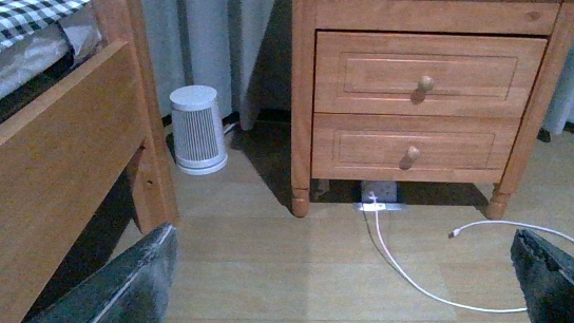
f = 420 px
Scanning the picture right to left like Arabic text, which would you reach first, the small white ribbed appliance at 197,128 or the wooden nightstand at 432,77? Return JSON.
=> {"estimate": "the wooden nightstand"}
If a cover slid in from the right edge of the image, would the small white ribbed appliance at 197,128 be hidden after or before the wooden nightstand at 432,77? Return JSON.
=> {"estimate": "after"}
